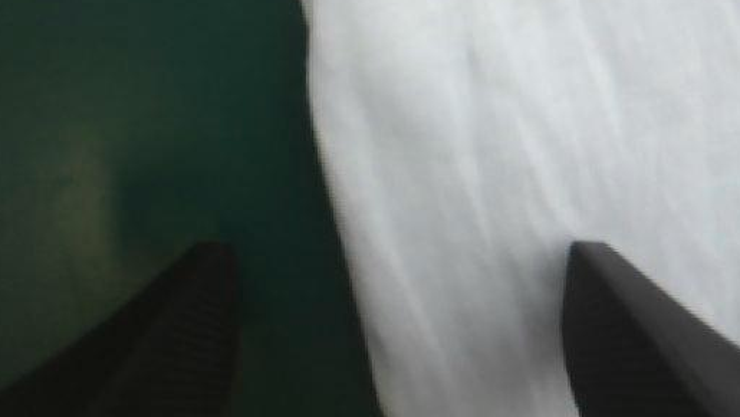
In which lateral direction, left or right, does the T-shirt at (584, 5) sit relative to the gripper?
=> Right.
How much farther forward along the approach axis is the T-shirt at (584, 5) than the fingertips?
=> 1.7 cm.
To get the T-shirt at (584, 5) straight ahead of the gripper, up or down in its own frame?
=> Up.
